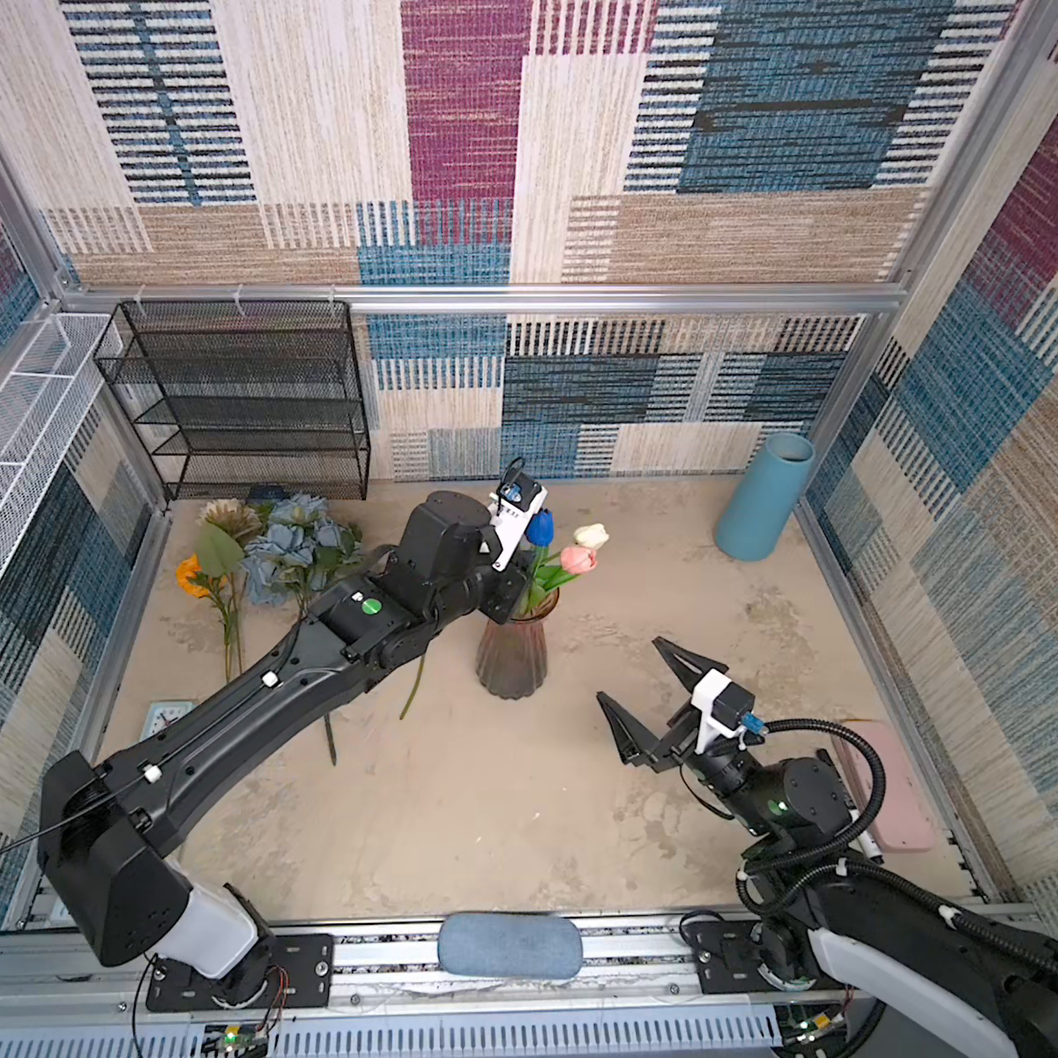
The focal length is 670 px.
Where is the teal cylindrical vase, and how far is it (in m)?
(760, 517), 1.058 m
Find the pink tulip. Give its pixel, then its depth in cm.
(574, 560), 74.9 cm
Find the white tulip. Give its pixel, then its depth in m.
(592, 535), 0.839 m
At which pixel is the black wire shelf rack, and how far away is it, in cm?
(218, 393), 112.3 cm
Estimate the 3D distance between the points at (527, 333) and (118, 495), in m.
0.736
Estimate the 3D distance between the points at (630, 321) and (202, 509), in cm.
75.9
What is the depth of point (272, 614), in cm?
105.9
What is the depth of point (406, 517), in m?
1.184
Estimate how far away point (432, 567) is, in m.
0.539
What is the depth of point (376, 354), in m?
1.075
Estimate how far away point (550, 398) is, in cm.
115.2
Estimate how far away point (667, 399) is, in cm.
116.8
